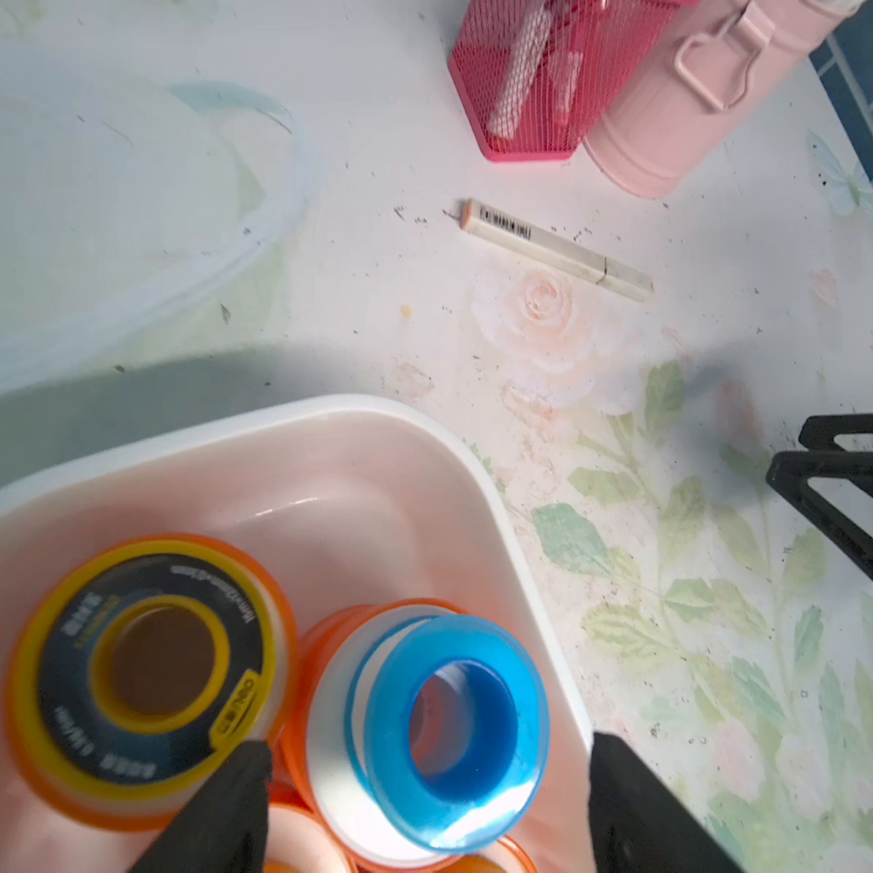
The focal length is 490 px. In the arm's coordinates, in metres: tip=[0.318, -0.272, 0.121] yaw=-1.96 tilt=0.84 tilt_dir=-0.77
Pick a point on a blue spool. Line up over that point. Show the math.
Blue spool: pixel (447, 724)
Going straight down, the gripper lands at: (374, 711)
Offset right in the picture ≈ 0.029 m
Offset up in the picture ≈ -0.008 m
Picture right, in the arm's axes = (cos(yaw), sin(yaw)) = (cos(-1.96), sin(-1.96)) = (-0.379, -0.925)
Picture up, in the arm's axes = (-sin(yaw), cos(yaw)) = (0.925, -0.379)
Move = offset right × picture right + offset up × picture up = 0.029 × (-0.379, -0.925) + (-0.008) × (0.925, -0.379) = (-0.018, -0.024) m
New position = tip + move = (0.318, -0.272) + (-0.018, -0.024) = (0.300, -0.296) m
Distance to move = √((-0.018)² + (-0.024)²) = 0.030 m
Already lined up (within 0.02 m)? 0.030 ≥ 0.02, so no
